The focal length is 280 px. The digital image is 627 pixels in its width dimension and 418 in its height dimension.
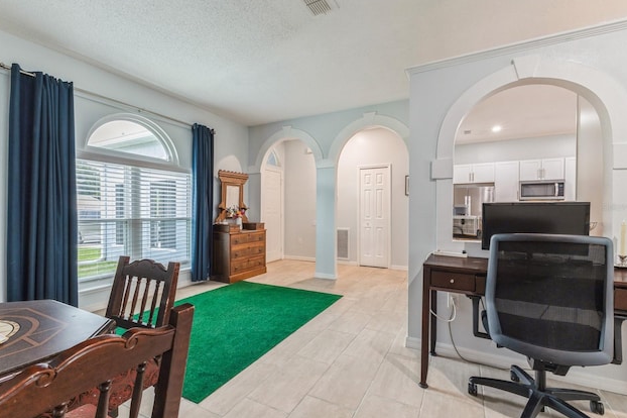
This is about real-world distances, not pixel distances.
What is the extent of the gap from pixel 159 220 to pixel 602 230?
4.78 m

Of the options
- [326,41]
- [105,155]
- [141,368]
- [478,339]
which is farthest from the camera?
[105,155]

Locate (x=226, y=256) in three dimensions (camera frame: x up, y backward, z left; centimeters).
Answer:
(-78, -465, 142)

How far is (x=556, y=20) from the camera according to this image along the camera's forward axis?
7.94ft

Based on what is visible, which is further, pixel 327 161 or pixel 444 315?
pixel 327 161

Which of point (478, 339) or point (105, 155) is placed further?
point (105, 155)

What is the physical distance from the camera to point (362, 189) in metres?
5.97

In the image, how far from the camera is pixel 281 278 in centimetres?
497

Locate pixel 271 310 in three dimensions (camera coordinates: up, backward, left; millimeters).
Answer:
(-1198, -3378, 494)

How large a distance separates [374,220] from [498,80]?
3.86m

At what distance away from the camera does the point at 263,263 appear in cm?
531

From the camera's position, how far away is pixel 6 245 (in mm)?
2629

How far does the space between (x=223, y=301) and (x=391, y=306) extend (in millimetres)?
2141

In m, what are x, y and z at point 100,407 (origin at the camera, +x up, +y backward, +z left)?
(-0.38, -0.55, 0.41)

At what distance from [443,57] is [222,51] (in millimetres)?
2373

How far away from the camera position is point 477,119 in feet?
14.9

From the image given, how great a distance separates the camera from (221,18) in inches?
96.2

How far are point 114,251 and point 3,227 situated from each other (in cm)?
108

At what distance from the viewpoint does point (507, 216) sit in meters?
2.03

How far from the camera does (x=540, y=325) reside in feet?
4.93

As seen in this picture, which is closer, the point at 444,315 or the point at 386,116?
the point at 444,315

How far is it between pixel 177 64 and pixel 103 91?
0.99 m

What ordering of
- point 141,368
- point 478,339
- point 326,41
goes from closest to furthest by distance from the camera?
1. point 141,368
2. point 478,339
3. point 326,41
